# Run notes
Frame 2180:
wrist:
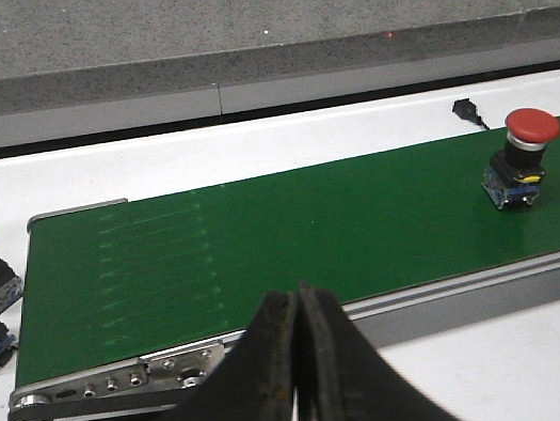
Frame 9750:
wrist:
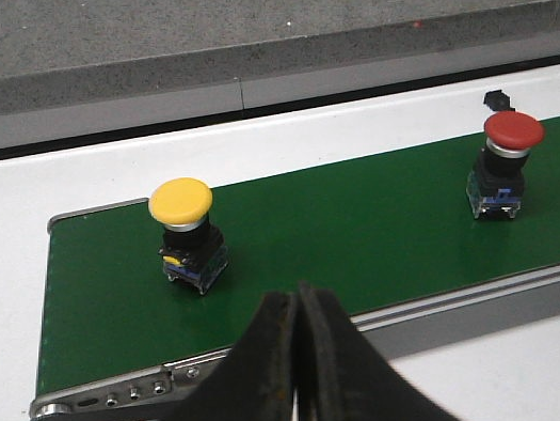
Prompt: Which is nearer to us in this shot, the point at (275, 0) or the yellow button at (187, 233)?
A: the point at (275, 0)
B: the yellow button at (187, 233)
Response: B

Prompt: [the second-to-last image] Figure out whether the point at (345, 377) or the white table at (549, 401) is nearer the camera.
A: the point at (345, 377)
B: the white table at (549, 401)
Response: A

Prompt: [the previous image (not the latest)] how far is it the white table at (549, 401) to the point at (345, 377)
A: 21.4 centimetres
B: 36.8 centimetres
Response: B

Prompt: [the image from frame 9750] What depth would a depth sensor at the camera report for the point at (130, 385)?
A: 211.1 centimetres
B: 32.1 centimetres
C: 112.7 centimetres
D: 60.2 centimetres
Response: B

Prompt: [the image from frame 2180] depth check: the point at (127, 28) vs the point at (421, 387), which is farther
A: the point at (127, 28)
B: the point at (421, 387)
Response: A

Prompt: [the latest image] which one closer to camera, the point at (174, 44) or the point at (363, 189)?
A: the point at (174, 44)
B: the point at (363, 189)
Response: B

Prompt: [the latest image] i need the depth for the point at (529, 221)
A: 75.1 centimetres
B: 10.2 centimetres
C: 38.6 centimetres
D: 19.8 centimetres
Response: C

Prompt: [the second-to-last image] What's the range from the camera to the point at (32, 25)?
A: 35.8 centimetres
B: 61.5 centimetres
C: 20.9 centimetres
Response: B

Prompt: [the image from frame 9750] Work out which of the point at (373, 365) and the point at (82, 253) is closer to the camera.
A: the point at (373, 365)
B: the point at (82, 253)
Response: A

